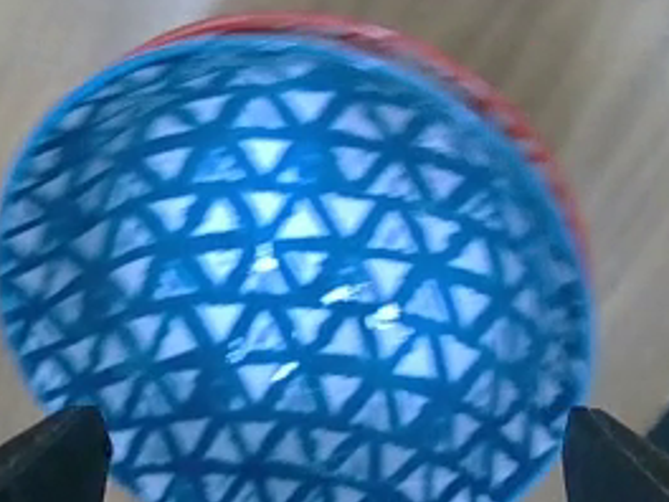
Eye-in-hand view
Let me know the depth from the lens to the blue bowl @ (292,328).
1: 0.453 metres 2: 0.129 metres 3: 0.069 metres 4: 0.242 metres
4
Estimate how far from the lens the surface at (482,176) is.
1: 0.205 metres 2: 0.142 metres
1
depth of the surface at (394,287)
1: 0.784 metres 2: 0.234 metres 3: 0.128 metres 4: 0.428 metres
2
